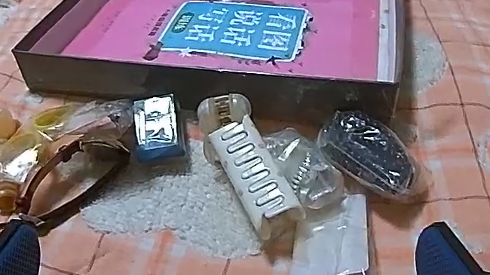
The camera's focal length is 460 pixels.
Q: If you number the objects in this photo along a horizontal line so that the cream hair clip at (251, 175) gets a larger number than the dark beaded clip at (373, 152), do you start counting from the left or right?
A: Right
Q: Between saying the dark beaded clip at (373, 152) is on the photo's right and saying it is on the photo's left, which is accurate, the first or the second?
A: The first
